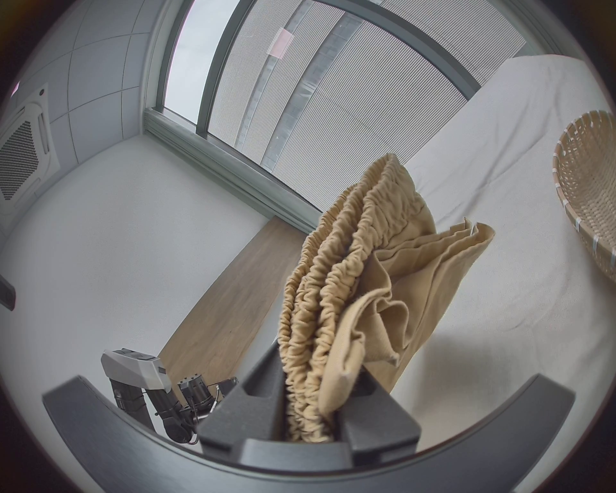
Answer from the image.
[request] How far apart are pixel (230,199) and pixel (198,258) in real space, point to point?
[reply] 64.3 cm
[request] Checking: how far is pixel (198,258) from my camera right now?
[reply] 102.0 cm
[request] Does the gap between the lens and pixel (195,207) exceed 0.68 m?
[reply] yes
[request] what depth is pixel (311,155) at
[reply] 116.4 cm
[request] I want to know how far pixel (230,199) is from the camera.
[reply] 141.1 cm
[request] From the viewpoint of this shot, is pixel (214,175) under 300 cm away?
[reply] yes
